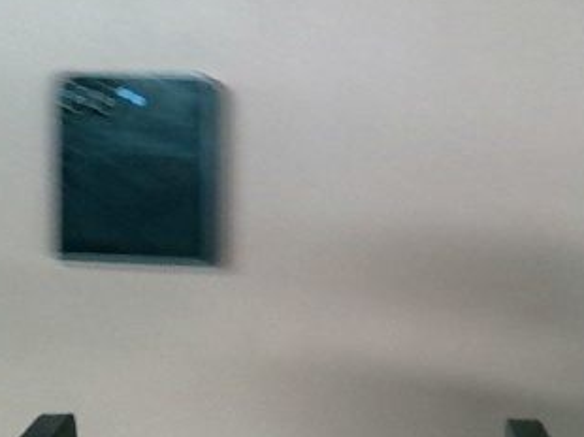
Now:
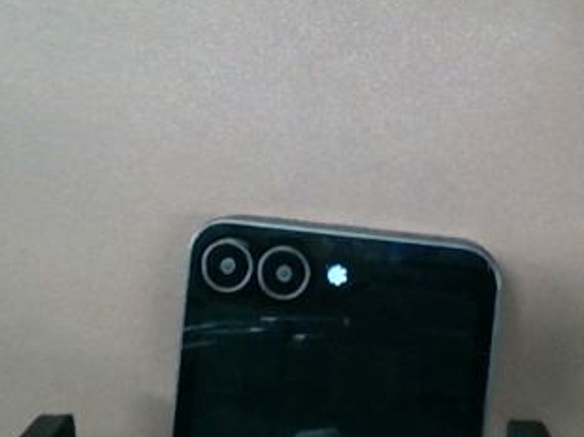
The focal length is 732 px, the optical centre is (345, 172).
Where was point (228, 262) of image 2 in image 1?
[68, 96]
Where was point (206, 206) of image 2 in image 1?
[58, 70]
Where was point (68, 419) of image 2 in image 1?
on the gripper
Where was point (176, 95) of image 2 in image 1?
[34, 8]
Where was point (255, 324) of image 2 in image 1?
[86, 129]
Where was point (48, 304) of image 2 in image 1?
out of view
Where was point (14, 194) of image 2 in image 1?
out of view
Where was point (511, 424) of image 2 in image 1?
on the gripper
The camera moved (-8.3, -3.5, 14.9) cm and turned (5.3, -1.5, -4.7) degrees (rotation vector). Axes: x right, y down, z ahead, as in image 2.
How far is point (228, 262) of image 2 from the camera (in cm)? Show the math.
In image 1: (68, 96)
Lens distortion: small
Without the rotation = (68, 96) rotated by (-5.3, 1.5, 4.7) degrees = (96, 143)
Parallax in x = 96 − 228 = -132 px
Pixels from centre = 96 − 345 = -249 px
Depth = (focal length × move right − pixels from centre × move ahead) / parallax = (732 × (-8.3) − (-249) × 14.9) / (-132) = (-6075.6 − (-3710.1)) / (-132) = -2365.5 / (-132) = 17.9 cm
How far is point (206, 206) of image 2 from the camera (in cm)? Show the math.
In image 1: (58, 70)
Lens distortion: small
Without the rotation = (58, 70) rotated by (-5.3, 1.5, 4.7) degrees = (89, 117)
Parallax in x = 89 − 206 = -117 px
Pixels from centre = 89 − 345 = -256 px
Depth = (focal length × move right − pixels from centre × move ahead) / parallax = (732 × (-8.3) − (-256) × 14.9) / (-117) = (-6075.6 − (-3814.4)) / (-117) = -2261.2 / (-117) = 19.3 cm
